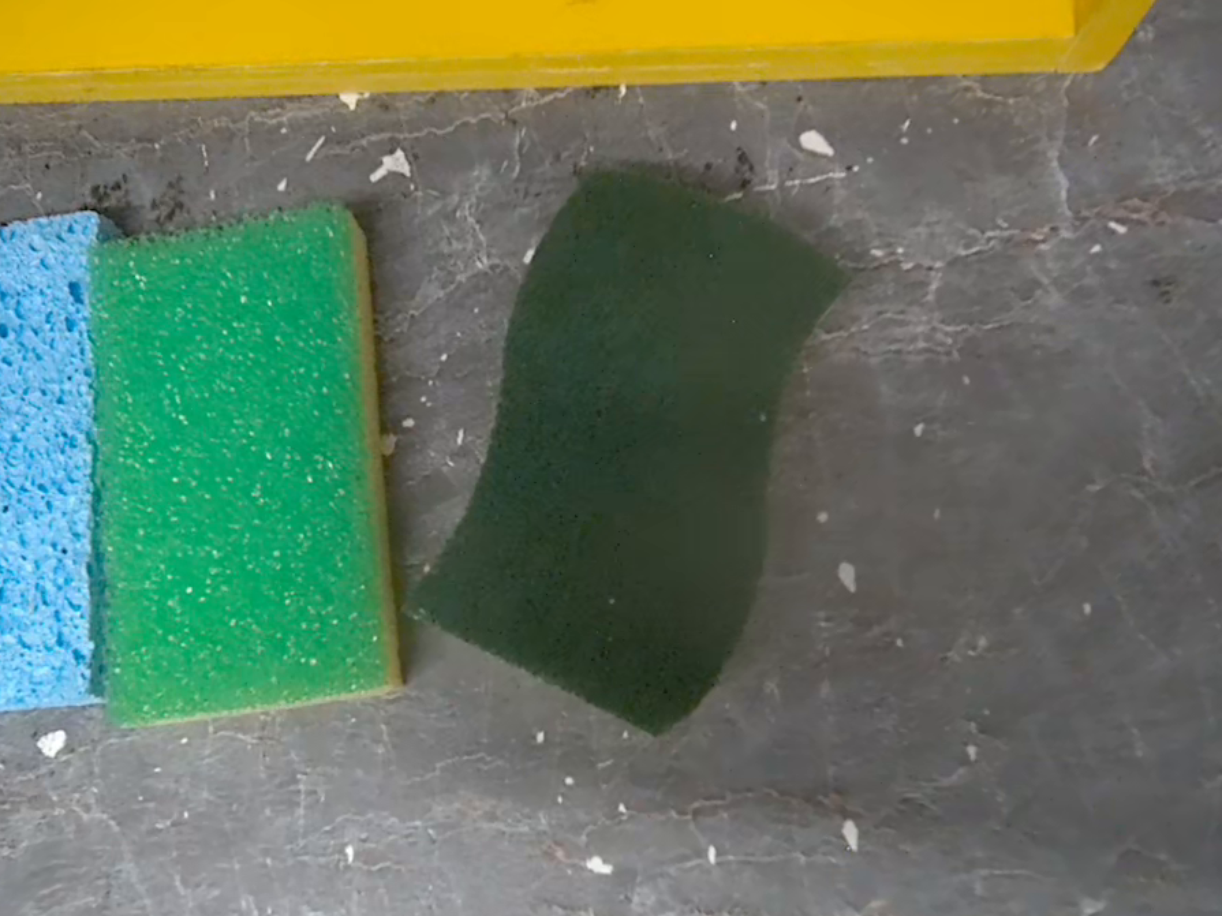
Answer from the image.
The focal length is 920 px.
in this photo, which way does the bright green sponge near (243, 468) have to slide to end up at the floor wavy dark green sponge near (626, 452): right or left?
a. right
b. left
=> a
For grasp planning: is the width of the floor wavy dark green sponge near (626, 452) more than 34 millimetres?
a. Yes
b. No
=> a
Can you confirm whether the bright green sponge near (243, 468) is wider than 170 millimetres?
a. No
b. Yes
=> a
